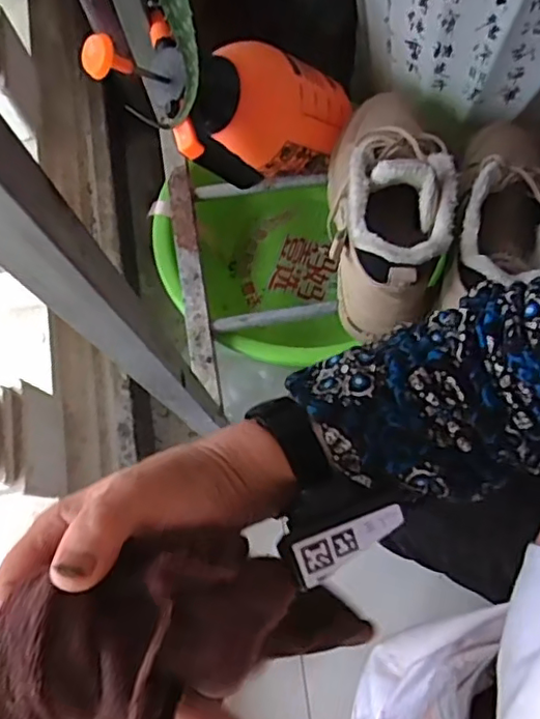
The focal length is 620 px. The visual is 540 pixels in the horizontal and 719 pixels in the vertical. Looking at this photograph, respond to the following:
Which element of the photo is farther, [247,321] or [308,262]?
[308,262]

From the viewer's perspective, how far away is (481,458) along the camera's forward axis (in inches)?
13.54

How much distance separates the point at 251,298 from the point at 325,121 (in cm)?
24.1

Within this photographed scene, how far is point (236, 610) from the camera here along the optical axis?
297 millimetres

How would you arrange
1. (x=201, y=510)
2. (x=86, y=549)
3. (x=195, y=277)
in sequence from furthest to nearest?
(x=195, y=277) → (x=201, y=510) → (x=86, y=549)

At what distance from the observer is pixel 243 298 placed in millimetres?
829

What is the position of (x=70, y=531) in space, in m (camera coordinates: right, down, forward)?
(-0.080, 0.070, 0.247)

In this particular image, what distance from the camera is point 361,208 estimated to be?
550mm

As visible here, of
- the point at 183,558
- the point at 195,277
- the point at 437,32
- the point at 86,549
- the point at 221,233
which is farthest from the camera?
the point at 221,233

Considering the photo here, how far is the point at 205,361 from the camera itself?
0.652 m

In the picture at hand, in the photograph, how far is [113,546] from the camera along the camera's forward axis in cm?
24.8

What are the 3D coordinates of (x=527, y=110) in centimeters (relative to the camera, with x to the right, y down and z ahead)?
(26.9, -26.0, 66.4)

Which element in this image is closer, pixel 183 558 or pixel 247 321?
pixel 183 558

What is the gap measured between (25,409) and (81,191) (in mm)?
300

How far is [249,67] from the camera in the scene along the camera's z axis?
630mm

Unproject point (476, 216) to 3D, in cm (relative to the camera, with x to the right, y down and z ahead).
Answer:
(17.9, -12.5, 54.9)

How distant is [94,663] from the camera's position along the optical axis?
23.2 centimetres

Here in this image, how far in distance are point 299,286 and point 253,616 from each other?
0.560 metres

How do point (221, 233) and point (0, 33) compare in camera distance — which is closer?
point (0, 33)

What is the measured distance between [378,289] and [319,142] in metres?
0.216

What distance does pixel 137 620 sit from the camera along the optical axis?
24.2 centimetres

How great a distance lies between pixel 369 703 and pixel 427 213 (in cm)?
48.5

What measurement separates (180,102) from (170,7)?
0.314ft
